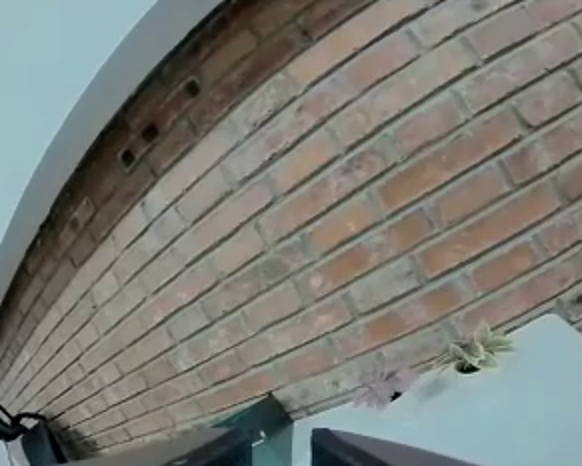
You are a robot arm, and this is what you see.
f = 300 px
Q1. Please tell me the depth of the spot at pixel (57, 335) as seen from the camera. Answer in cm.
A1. 75.6

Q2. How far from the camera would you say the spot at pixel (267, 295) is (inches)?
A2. 20.6

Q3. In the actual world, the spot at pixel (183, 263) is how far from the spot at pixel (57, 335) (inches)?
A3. 23.4

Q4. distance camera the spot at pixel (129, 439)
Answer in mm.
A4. 721

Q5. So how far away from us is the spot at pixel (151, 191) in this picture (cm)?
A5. 57.3

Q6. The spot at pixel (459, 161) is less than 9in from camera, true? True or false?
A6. False

